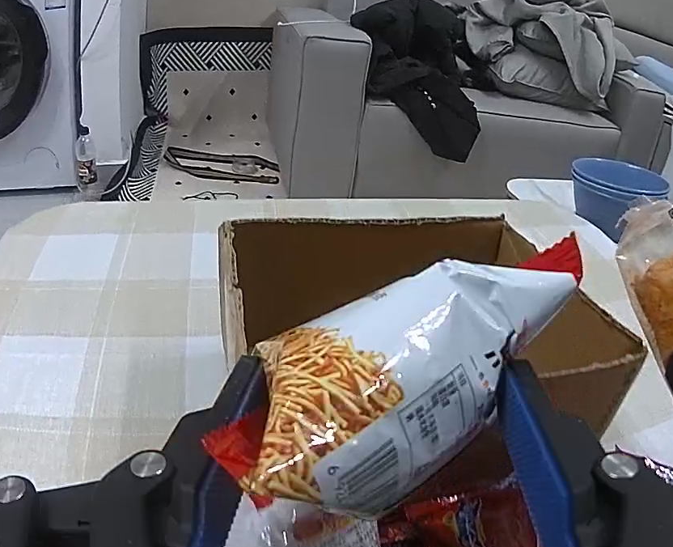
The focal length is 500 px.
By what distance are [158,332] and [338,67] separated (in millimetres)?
1375

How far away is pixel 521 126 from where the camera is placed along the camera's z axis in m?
1.918

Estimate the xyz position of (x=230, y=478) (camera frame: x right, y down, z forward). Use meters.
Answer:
(-0.021, 0.040, 0.091)

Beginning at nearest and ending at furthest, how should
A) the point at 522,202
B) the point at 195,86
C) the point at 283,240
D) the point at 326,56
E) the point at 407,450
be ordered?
1. the point at 407,450
2. the point at 283,240
3. the point at 522,202
4. the point at 326,56
5. the point at 195,86

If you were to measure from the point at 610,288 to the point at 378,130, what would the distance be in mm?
1442

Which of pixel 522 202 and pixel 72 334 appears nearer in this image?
pixel 72 334

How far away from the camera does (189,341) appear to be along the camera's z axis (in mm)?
429

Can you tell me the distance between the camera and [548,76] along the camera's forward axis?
2114 millimetres

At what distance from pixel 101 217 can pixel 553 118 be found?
6.446 ft

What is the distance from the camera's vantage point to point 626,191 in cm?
81.2

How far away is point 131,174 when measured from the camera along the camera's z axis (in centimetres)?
199.1

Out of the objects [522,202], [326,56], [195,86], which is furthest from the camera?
[195,86]

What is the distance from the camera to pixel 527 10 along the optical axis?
6.666ft

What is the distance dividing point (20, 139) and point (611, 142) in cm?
261.8

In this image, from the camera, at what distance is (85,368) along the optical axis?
0.388 metres

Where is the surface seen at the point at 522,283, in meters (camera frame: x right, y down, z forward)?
(0.044, 0.003, 0.115)

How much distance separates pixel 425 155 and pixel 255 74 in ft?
3.687

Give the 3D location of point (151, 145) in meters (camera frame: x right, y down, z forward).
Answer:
(-0.908, -0.605, 2.283)

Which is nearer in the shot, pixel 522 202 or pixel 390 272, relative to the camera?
pixel 390 272

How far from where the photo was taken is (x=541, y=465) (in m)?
0.083

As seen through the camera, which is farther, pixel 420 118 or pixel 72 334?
pixel 420 118

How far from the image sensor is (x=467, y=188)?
2015 mm

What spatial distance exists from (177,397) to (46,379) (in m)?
0.121
